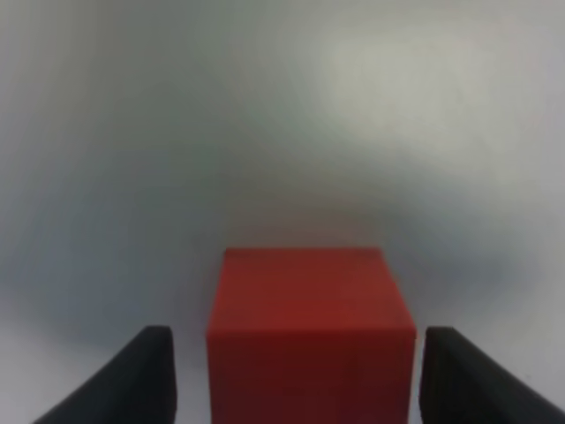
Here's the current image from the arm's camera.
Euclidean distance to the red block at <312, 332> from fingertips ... 2.4 cm
